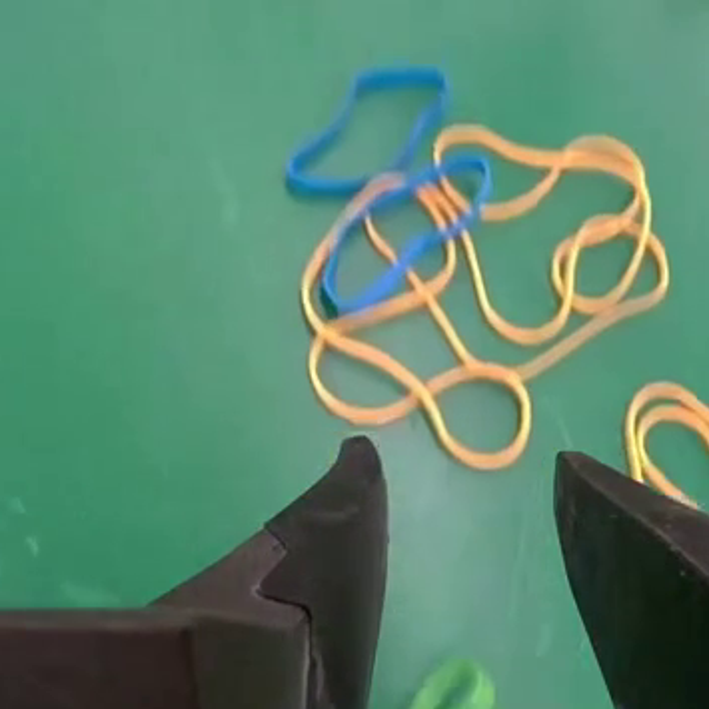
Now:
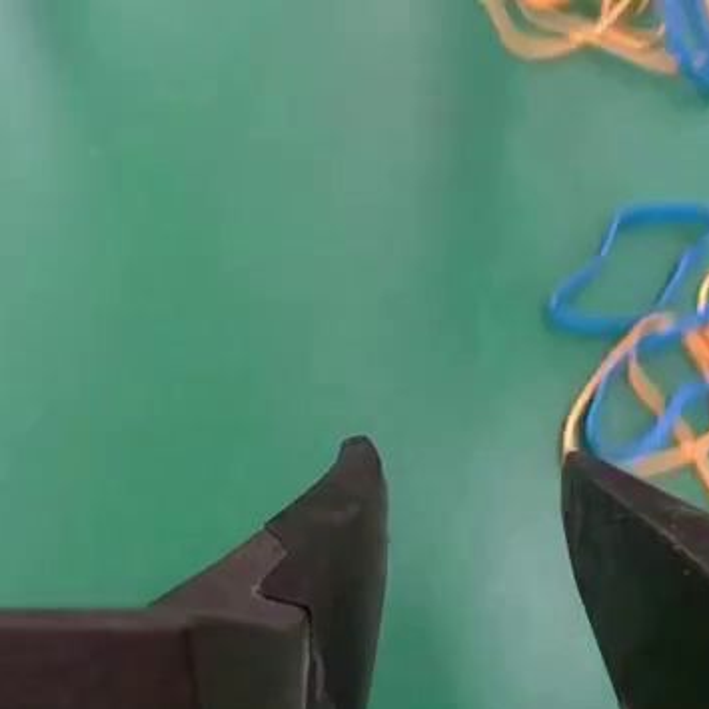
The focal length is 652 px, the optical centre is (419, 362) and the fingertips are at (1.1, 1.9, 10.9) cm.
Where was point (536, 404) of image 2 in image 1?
[277, 260]
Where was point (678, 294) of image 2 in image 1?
[414, 153]
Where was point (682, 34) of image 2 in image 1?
out of view
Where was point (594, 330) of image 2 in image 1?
[331, 187]
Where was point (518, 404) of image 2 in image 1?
[259, 261]
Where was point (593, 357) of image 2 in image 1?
[330, 212]
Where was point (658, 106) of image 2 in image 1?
out of view
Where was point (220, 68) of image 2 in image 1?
out of view
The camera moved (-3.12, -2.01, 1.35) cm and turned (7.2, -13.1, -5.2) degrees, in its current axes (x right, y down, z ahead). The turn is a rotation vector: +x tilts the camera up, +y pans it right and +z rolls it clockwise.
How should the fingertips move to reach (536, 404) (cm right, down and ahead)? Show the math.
In image 1: (277, 260)
Lens distortion: small
With the camera's turn undone = (277, 260) rotated by (-7.2, 13.1, 5.2) degrees = (435, 339)
Shift in x = 435 − 536 = -101 px
Pixels from centre = 435 − 419 = 16 px
Depth = (focal length × move right − pixels from centre × move ahead) ÷ shift = (652 × (-3.12) − 16 × 1.35) ÷ (-101) = (-2034.24 − 21.6) ÷ (-101) = -2055.84 ÷ (-101) = 20.4 cm
Right of the camera = (x − centre x) × depth ÷ focal length = (536 − 419) × 20.4 ÷ 652 = 3.7 cm
Down from the camera = (y − centre y) × depth ÷ focal length = (404 − 362) × 20.4 ÷ 652 = 1.3 cm
From the fingertips = (right, down, depth) − fingertips = (3.7, 1.3, 20.4) − (1.1, 1.9, 10.9) = (2.6, -0.6, 9.5) cm
Is that point where the fingertips would close? no
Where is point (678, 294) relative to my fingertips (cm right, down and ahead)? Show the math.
In image 1: (414, 153)
Lens distortion: small
With the camera's turn undone = (414, 153) rotated by (-7.2, 13.1, 5.2) degrees = (579, 243)
Shift in x = 579 − 678 = -99 px
Pixels from centre = 579 − 419 = 160 px
Depth = (focal length × move right − pixels from centre × move ahead) ÷ shift = (652 × (-3.12) − 160 × 1.35) ÷ (-99) = (-2034.24 − 216) ÷ (-99) = -2250.24 ÷ (-99) = 22.7 cm
Right of the camera = (x − centre x) × depth ÷ focal length = (678 − 419) × 22.7 ÷ 652 = 9.0 cm
Down from the camera = (y − centre y) × depth ÷ focal length = (294 − 362) × 22.7 ÷ 652 = -2.4 cm
From the fingertips = (right, down, depth) − fingertips = (9.0, -2.4, 22.7) − (1.1, 1.9, 10.9) = (7.9, -4.3, 11.8) cm
Is that point where the fingertips would close? no
